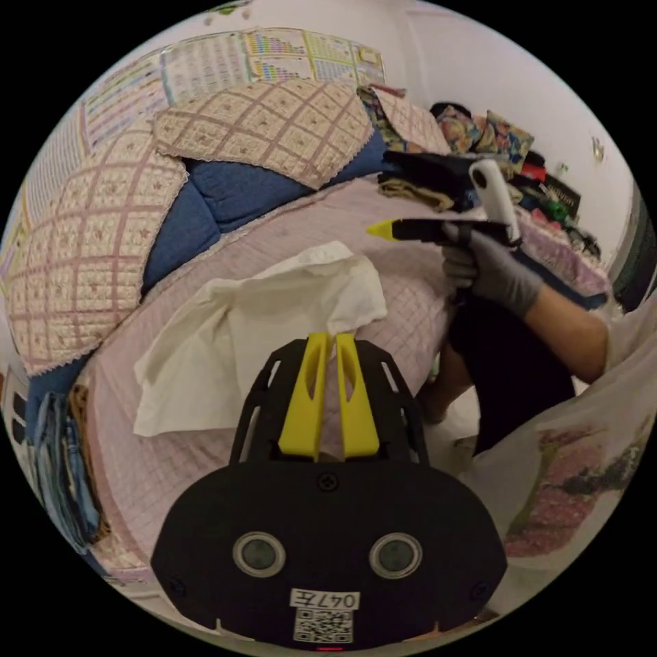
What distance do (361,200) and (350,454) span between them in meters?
0.768

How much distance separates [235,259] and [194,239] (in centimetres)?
22.3

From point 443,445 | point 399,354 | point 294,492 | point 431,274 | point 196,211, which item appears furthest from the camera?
point 443,445

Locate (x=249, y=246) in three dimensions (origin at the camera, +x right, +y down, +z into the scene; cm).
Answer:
(-23.2, -25.2, 49.6)

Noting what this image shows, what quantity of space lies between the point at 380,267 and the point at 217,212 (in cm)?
61.5

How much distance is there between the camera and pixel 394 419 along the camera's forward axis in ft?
0.230

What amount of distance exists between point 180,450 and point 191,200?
0.711m

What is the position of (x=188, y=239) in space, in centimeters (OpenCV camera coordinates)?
(-46.3, -30.8, 48.5)

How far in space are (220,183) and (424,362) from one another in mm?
809

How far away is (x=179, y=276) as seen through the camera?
18.90 inches

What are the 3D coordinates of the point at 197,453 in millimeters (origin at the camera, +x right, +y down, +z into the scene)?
(-187, 169, 202)

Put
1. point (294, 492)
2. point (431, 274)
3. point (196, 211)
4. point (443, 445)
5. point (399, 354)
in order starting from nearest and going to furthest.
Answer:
point (294, 492)
point (399, 354)
point (431, 274)
point (196, 211)
point (443, 445)

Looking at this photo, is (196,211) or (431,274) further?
(196,211)

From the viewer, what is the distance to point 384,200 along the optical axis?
0.599 metres

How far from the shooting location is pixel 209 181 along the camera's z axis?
1.524ft

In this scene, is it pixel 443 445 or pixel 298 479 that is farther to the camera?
pixel 443 445

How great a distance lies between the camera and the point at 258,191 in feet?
1.828

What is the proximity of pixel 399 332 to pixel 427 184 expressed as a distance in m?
0.668

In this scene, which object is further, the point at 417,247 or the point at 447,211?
the point at 447,211

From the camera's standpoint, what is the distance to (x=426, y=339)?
1.010ft

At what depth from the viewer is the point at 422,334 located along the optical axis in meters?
0.305

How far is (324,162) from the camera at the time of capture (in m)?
0.617

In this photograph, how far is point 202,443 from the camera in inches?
8.22
